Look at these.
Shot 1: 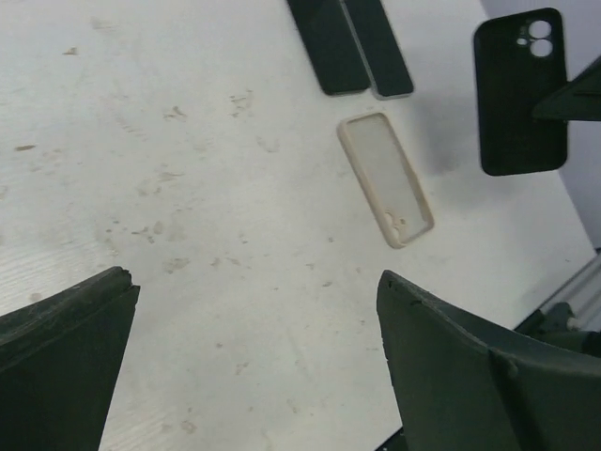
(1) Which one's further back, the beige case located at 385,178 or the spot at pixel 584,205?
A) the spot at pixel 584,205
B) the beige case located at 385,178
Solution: A) the spot at pixel 584,205
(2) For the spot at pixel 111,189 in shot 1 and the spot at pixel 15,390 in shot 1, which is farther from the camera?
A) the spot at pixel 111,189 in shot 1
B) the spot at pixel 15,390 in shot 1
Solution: A) the spot at pixel 111,189 in shot 1
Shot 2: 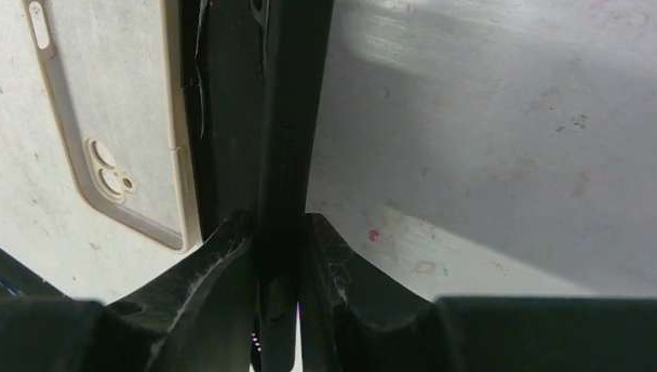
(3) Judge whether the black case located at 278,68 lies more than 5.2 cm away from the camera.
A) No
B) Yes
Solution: B) Yes
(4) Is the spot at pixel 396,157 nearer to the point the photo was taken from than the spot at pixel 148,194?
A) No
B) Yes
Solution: B) Yes
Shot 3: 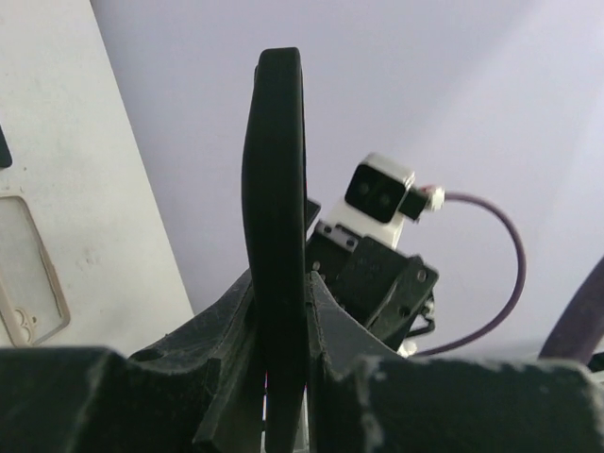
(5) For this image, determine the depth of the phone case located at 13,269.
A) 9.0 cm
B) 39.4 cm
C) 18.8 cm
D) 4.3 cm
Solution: B) 39.4 cm
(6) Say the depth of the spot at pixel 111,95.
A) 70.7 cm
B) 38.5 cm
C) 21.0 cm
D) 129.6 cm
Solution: A) 70.7 cm
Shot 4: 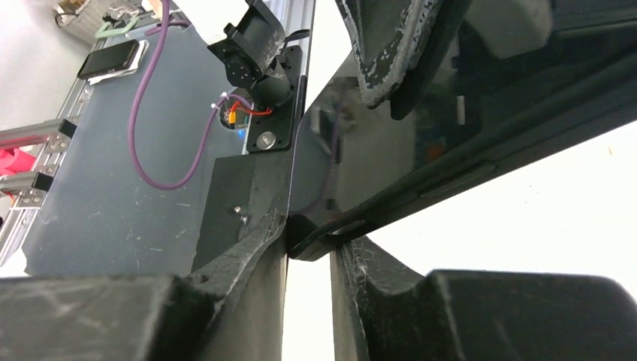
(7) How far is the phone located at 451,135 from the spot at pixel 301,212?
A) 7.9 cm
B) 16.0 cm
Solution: A) 7.9 cm
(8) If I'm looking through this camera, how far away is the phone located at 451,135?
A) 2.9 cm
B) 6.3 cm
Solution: B) 6.3 cm
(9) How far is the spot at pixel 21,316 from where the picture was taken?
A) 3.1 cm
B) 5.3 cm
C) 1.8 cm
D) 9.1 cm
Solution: A) 3.1 cm
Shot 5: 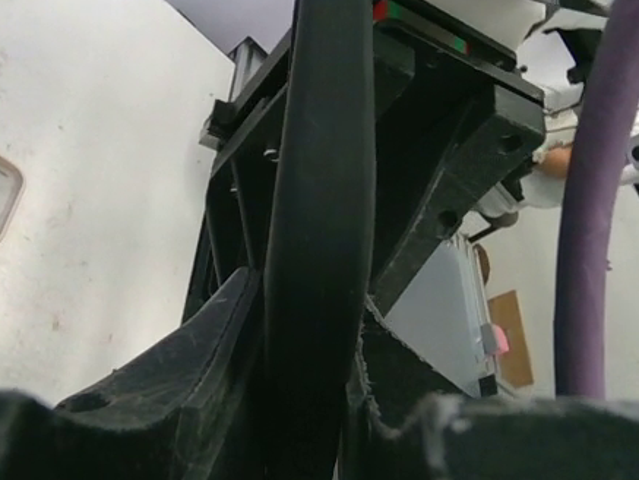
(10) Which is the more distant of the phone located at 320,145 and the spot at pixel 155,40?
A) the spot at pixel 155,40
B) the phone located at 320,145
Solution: A) the spot at pixel 155,40
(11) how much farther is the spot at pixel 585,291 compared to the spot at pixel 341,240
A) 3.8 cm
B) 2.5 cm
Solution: B) 2.5 cm
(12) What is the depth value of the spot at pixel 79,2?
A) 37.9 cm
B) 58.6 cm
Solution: B) 58.6 cm
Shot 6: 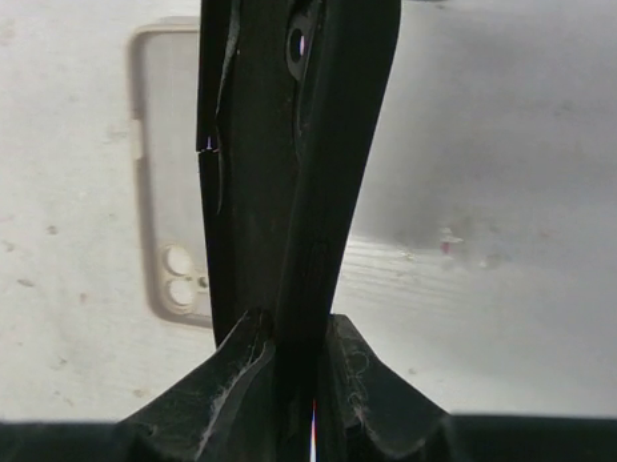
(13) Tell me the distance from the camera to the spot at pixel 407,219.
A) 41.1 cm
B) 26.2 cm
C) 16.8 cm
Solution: B) 26.2 cm
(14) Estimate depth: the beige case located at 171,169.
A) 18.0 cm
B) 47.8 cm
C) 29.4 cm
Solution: C) 29.4 cm
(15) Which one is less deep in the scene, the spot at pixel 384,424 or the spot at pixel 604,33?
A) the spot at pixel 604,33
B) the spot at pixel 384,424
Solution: B) the spot at pixel 384,424
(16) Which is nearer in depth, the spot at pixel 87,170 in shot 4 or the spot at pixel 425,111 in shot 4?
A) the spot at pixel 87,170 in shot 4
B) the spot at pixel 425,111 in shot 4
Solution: B) the spot at pixel 425,111 in shot 4
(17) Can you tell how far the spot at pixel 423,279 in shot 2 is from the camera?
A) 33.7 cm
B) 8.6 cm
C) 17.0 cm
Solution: C) 17.0 cm
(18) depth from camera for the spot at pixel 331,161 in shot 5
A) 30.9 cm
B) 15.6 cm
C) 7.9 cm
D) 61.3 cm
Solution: C) 7.9 cm
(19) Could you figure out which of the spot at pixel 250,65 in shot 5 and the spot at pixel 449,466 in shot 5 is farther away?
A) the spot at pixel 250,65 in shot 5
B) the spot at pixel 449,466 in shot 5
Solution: A) the spot at pixel 250,65 in shot 5
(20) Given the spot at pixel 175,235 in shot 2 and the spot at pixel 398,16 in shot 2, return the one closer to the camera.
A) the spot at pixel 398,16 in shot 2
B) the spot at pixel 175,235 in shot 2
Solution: A) the spot at pixel 398,16 in shot 2
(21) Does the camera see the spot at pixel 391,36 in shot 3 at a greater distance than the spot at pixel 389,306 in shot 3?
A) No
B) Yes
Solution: B) Yes
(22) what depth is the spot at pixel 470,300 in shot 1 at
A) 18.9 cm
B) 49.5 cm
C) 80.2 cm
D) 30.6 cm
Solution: B) 49.5 cm
